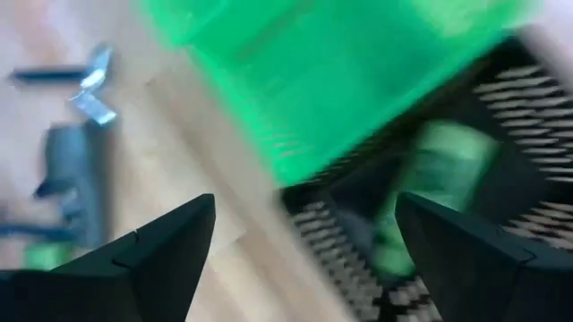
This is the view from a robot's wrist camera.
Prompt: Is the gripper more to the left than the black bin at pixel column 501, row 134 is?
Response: Yes

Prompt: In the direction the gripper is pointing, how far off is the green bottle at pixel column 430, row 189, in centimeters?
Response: Around 6.1cm

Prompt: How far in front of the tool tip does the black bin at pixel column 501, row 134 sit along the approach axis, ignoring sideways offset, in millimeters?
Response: Around 85mm

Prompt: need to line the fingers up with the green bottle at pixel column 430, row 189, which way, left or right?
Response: Right

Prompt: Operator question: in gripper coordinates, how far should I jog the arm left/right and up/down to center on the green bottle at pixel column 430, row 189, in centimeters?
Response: Right by 7.6cm; down by 2.1cm

